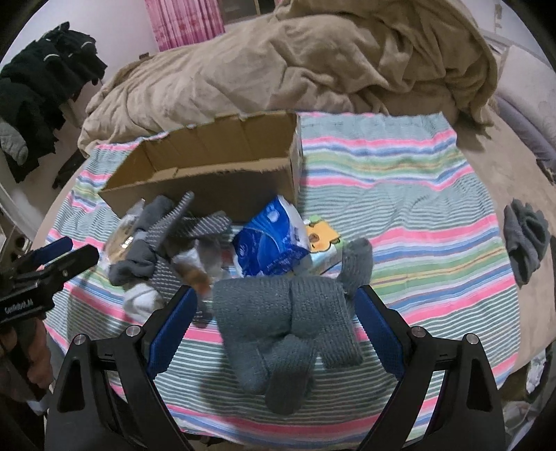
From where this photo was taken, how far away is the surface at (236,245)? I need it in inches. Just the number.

7.5

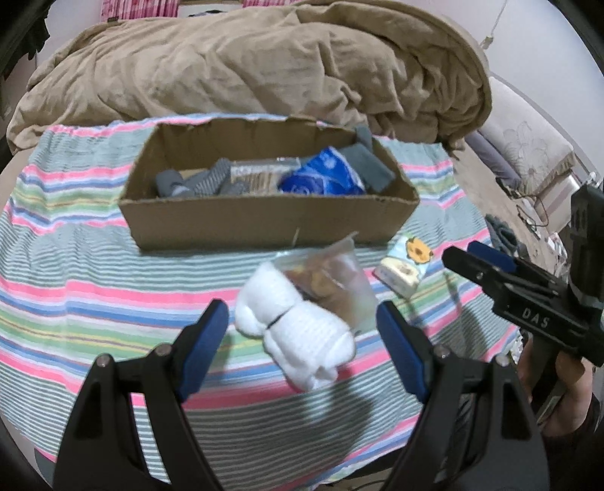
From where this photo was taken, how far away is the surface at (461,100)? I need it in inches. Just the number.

13.6

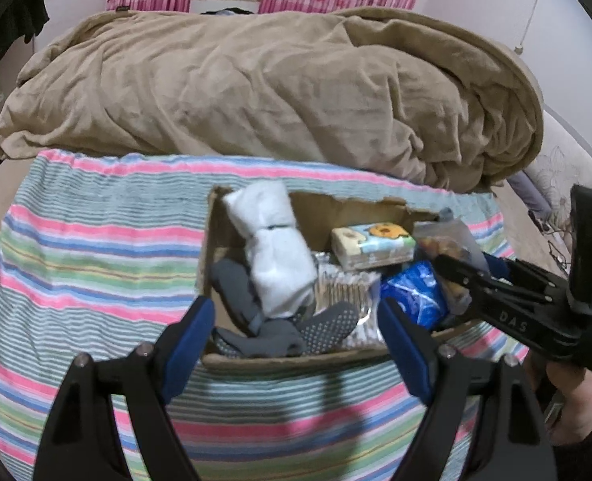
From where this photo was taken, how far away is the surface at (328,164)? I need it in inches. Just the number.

12.5

